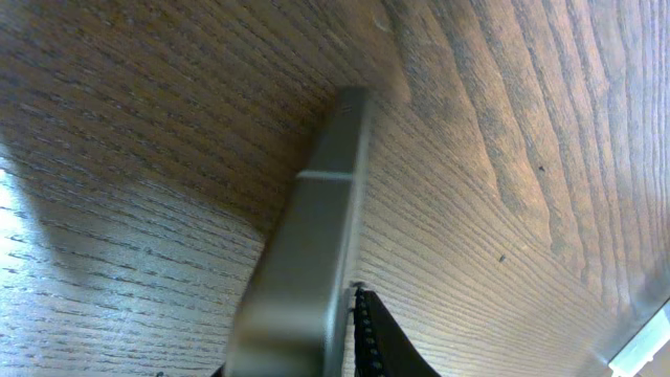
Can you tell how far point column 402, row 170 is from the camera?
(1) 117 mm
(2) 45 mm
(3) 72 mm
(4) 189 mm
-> (1)
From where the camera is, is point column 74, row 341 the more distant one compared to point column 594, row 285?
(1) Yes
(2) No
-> (2)
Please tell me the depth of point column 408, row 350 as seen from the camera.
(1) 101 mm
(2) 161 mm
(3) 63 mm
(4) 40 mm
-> (3)
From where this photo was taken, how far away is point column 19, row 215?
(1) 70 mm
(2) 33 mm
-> (1)
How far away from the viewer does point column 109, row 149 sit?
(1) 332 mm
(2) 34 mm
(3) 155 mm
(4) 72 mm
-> (4)
